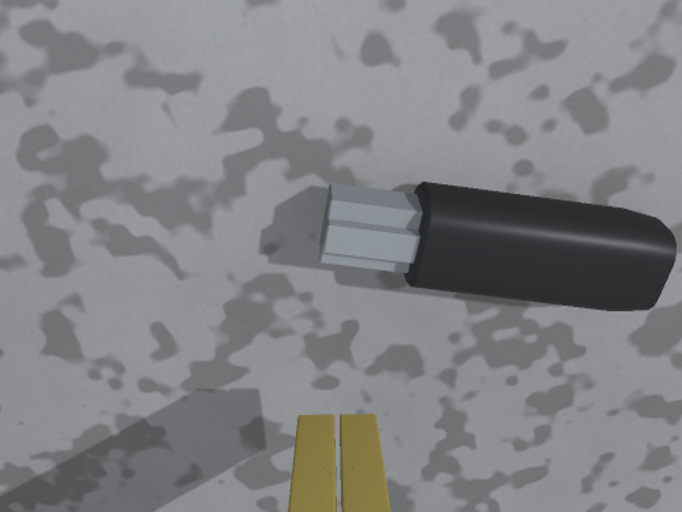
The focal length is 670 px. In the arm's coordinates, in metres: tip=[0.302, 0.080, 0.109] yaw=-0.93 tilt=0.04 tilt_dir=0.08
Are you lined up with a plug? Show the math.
Plug: pixel (501, 245)
Where the gripper would land: (333, 365)
Offset right in the image ≈ 0.027 m
Offset up in the image ≈ 0.034 m
Image right, in the arm's axes = (cos(yaw), sin(yaw)) = (cos(-0.93), sin(-0.93)) = (0.598, -0.802)
Image up, in the arm's axes = (-sin(yaw), cos(yaw)) = (0.802, 0.598)
Move = offset right · image right + offset up · image up = 0.027 · (0.598, -0.802) + 0.034 · (0.802, 0.598) = (0.043, -0.001) m
Goal = tip + move = (0.302, 0.080) + (0.043, -0.001) = (0.345, 0.079) m
Length of the move = √(0.043² + (-0.001)²) = 0.043 m
Lined up (within 0.02 m)? 0.043 ≥ 0.02, so no
